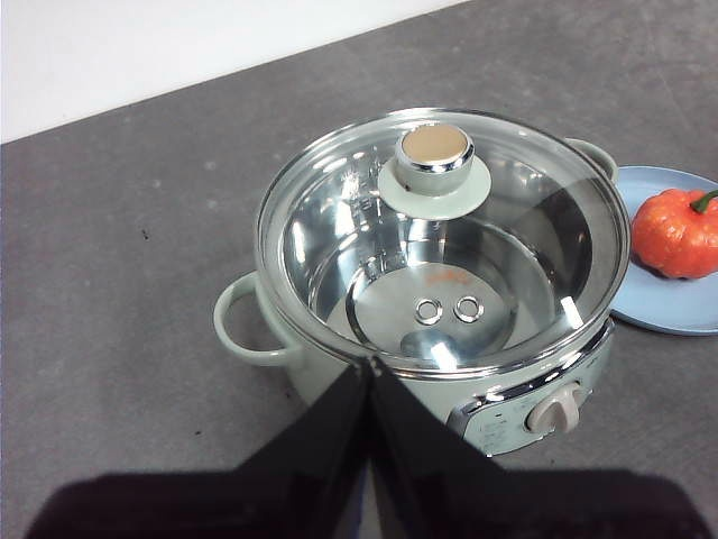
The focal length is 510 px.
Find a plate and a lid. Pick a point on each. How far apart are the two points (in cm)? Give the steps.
Plate: pixel (654, 302), depth ≈ 43.6 cm
Lid: pixel (442, 241), depth ≈ 45.0 cm
Difference in the image plane ≈ 18.6 cm
Depth difference = 45.0 − 43.6 = 1.4 cm
Straight-line distance = √(difference in the image plane² + depth difference²) = √(18.6² + 1.4²) = 18.7 cm
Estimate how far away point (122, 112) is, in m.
0.705
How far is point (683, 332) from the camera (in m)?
0.408
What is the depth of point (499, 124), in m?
0.393
